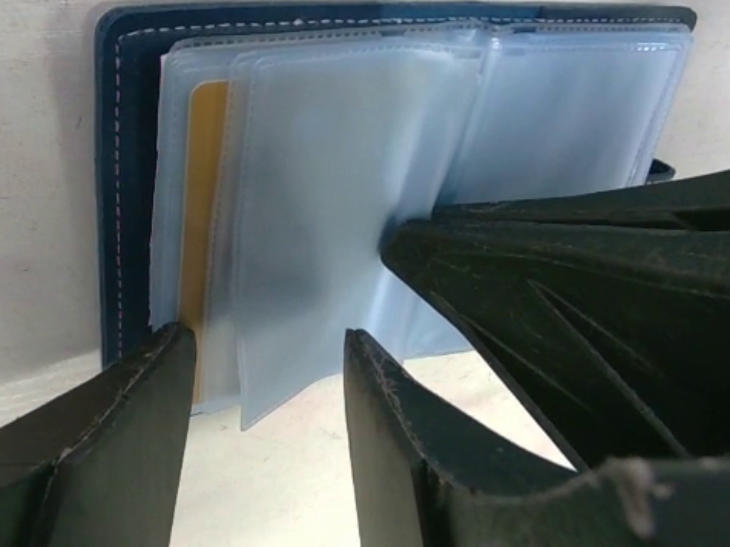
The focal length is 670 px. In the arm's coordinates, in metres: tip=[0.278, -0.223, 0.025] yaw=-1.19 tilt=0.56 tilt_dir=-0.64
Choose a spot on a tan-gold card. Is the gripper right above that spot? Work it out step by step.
Tan-gold card: at (200, 239)
Spot straight below the gripper: (249, 318)
Offset right in the image ≈ -0.010 m
Offset up in the image ≈ 0.024 m
Image right, in the arm's axes = (cos(yaw), sin(yaw)) = (cos(-1.19), sin(-1.19)) = (0.372, -0.928)
Image up, in the arm's axes = (-sin(yaw), cos(yaw)) = (0.928, 0.372)
Move = offset right × image right + offset up × image up = -0.010 × (0.372, -0.928) + 0.024 × (0.928, 0.372) = (0.019, 0.018) m
New position = tip + move = (0.278, -0.223) + (0.019, 0.018) = (0.297, -0.205) m
Distance to move = √(0.019² + 0.018²) = 0.026 m
Lined up (within 0.02 m)? 0.026 ≥ 0.02, so no
